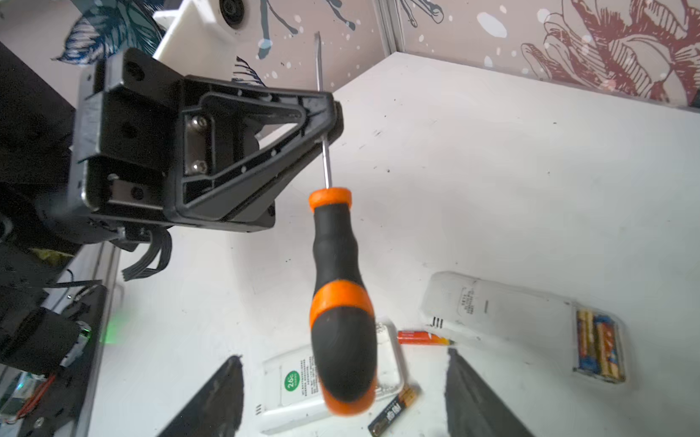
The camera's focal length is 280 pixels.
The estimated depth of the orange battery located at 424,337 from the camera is 24.8 cm.
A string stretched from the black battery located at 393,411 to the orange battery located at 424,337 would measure 5.8 cm.
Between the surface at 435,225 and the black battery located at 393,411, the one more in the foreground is the black battery located at 393,411.
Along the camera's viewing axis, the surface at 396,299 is 28.5 cm out.
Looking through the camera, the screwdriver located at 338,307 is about 10.1 cm away.
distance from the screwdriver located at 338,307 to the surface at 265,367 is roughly 20.7 cm
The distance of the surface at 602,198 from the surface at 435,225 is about 15.6 cm.
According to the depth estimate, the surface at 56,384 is 35.2 cm from the camera.
